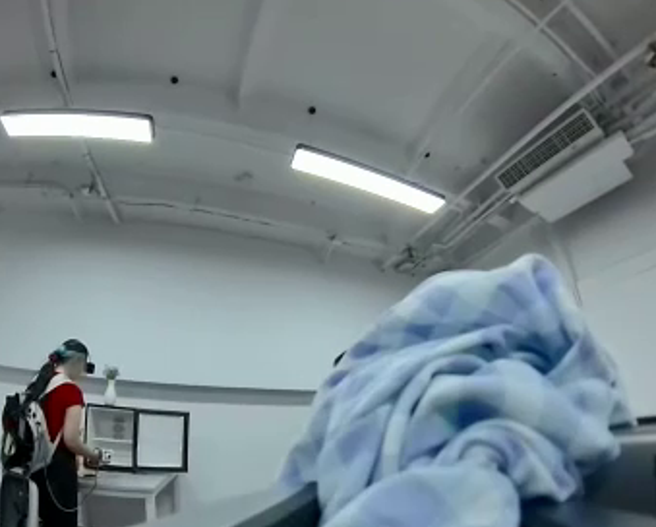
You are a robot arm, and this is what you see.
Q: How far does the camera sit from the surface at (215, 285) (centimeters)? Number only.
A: 290.2
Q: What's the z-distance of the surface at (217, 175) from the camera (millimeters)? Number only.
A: 2791
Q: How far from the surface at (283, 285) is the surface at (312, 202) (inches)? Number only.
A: 35.7
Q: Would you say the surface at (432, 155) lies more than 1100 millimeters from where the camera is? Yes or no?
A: yes
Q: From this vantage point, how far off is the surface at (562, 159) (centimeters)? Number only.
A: 172.6
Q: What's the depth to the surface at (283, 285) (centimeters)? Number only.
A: 311.1
